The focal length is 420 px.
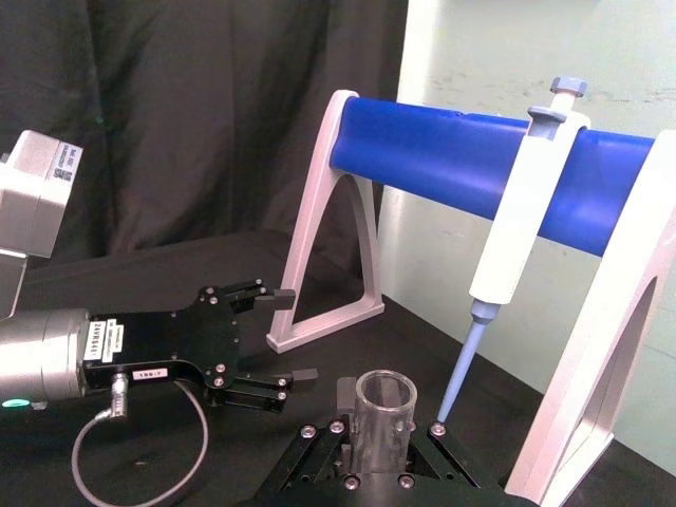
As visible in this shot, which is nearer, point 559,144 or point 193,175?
point 559,144

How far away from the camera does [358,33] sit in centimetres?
73.0

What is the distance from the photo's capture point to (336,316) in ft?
1.740

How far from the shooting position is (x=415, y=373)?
0.459m

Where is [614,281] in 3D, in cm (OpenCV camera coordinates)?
(15.3, 1.5, 22.8)

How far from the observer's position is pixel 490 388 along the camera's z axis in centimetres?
44.4

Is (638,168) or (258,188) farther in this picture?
(258,188)

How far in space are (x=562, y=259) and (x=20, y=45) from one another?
2.670 feet

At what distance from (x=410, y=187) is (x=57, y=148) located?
24.8 centimetres

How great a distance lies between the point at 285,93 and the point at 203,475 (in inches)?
23.57

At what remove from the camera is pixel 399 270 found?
988mm

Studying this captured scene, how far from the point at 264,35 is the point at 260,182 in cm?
24.2

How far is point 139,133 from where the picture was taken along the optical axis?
0.615 metres

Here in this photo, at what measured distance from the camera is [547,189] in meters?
0.242

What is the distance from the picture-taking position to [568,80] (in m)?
0.232

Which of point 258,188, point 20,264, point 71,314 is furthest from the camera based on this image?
point 258,188

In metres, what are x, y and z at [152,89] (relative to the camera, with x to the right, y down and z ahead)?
(-0.267, -0.239, 0.598)

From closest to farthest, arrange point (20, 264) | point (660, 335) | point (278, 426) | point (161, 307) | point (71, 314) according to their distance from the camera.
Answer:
point (20, 264) → point (71, 314) → point (278, 426) → point (161, 307) → point (660, 335)

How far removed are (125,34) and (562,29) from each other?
616 millimetres

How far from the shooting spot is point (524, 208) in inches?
9.64

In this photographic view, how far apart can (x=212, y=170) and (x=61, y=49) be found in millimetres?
254

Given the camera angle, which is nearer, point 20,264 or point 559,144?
point 20,264

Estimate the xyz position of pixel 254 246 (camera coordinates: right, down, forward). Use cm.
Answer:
(-14.4, -1.3, 72.3)
